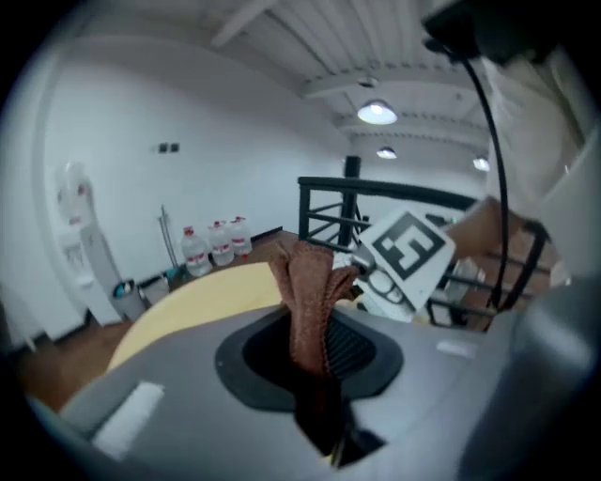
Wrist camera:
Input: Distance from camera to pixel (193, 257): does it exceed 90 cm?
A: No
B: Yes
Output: B
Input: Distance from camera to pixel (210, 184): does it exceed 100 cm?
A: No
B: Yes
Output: B
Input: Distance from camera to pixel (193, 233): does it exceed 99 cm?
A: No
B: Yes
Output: B
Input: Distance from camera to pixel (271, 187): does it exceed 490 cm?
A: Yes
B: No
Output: B
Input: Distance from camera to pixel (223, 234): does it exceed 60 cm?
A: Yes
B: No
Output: A
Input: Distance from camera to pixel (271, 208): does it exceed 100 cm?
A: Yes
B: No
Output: A
